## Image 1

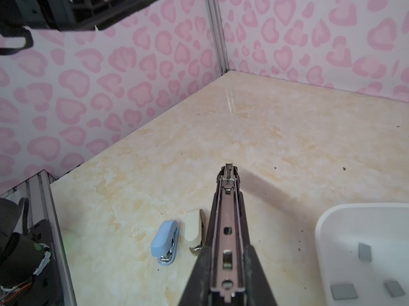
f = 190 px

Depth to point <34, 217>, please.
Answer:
47.7cm
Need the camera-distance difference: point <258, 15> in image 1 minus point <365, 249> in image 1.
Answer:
37.5cm
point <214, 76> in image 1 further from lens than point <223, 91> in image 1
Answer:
yes
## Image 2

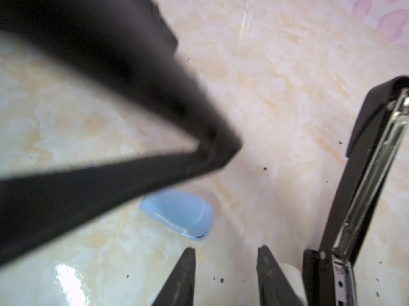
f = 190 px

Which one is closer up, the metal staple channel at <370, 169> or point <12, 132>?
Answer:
the metal staple channel at <370, 169>
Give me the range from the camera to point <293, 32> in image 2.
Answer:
33.5cm
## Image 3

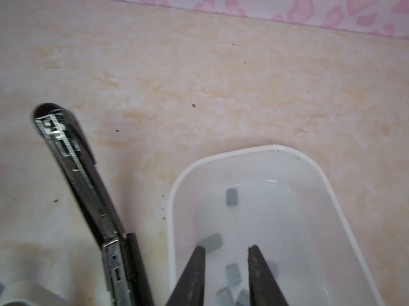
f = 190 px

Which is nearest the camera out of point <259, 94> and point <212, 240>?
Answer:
point <212, 240>
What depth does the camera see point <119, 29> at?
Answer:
42.9cm
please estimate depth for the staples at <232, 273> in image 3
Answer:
21.0cm
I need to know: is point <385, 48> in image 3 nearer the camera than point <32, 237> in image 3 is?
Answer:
no
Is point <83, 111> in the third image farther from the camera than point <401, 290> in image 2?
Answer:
yes
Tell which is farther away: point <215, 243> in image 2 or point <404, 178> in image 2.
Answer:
point <404, 178> in image 2
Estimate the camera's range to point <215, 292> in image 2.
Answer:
15.5cm
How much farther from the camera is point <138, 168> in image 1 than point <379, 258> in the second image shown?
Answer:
33.1cm
